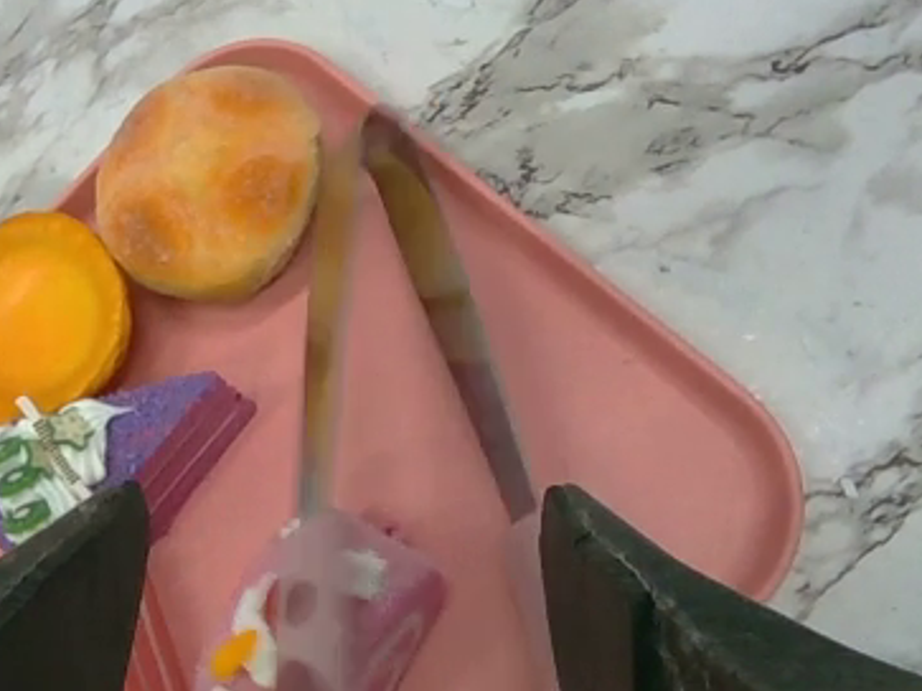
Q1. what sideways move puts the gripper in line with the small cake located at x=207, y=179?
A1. left: 0.038 m

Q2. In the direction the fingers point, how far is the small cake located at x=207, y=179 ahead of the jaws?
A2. approximately 0.127 m

